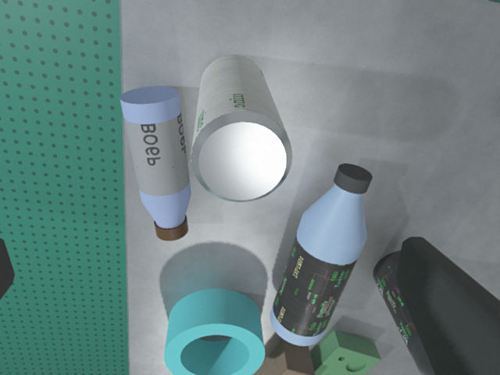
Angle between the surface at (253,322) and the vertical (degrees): 0
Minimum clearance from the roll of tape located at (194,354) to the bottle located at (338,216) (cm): 1.6
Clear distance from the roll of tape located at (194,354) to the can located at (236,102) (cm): 20.5
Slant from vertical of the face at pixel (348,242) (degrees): 64
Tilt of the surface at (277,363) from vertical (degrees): 0
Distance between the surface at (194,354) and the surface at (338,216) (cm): 25.7
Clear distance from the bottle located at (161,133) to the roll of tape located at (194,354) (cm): 10.3
